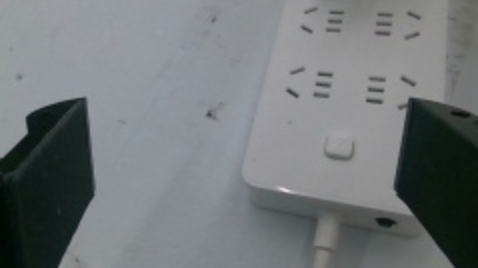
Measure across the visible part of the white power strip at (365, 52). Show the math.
True span ≈ 8.5 cm
Edge pixels: (277, 38), (444, 66)
Span in the image = √((444 − 277)² + (66 − 38)²) = 169 px
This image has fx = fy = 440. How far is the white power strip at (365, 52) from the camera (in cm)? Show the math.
Distance from the camera = focal length × true span ÷ span in the image = 440 × 8.5 ÷ 169 = 22.1 cm
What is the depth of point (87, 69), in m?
0.31
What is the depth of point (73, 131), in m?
0.09
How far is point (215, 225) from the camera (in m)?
0.23
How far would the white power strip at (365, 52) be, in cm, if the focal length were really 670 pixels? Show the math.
Distance from the camera = focal length × true span ÷ span in the image = 670 × 8.5 ÷ 169 = 33.7 cm
